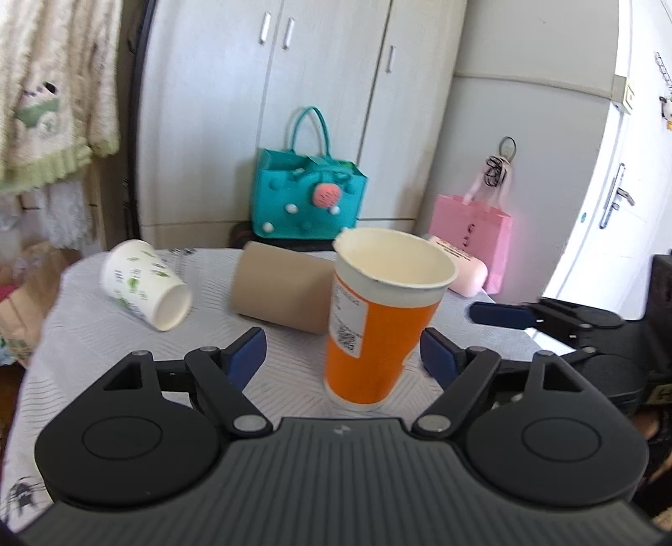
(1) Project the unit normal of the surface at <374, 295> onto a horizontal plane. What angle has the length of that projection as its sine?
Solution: 87 degrees
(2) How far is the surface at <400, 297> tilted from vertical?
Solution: 4 degrees
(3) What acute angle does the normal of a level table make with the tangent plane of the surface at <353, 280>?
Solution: 6 degrees
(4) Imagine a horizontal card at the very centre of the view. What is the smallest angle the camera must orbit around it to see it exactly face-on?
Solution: 59 degrees
